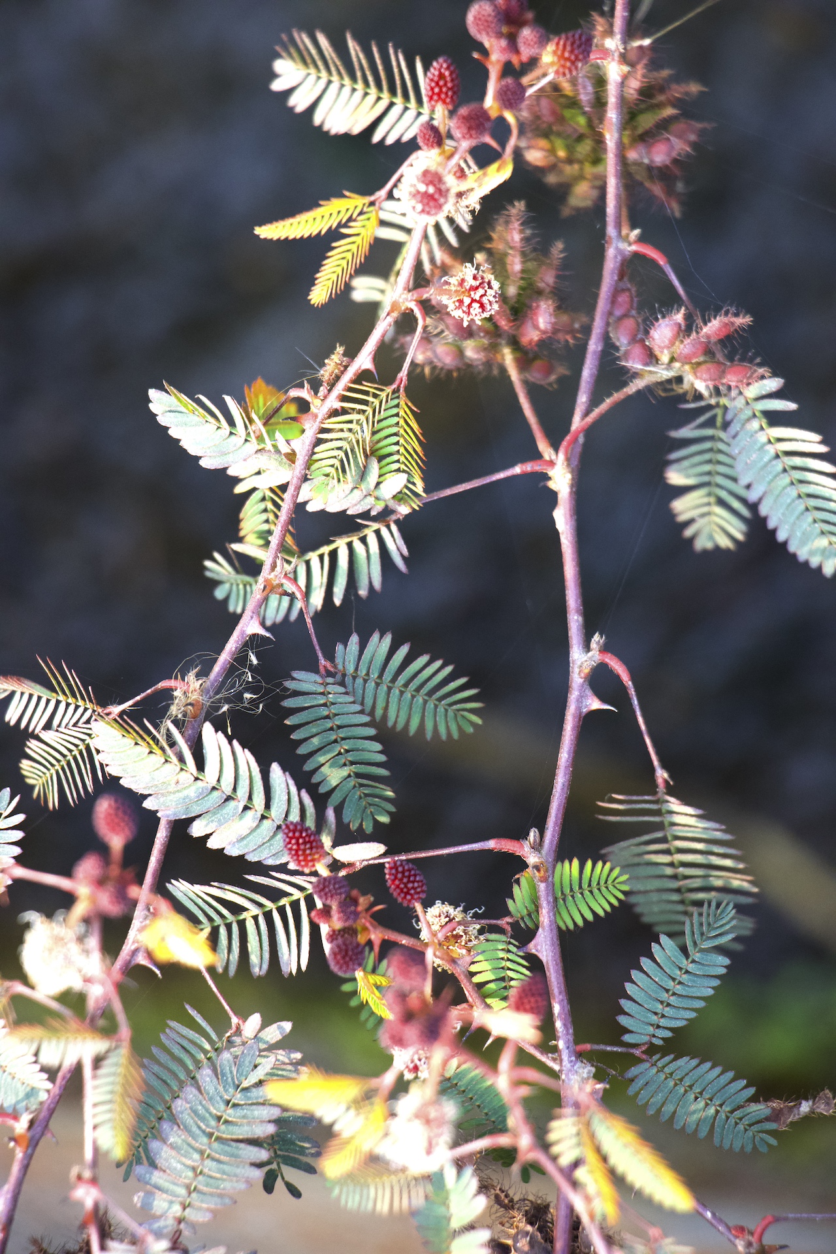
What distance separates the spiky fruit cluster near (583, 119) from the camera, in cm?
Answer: 16.5 cm
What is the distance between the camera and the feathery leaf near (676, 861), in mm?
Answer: 169 mm
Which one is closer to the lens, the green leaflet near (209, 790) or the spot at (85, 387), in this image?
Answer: the green leaflet near (209, 790)
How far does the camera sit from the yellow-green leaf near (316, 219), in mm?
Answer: 147 mm
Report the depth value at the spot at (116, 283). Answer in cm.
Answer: 22.4 cm
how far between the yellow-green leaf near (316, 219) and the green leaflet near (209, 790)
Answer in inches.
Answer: 3.1 in
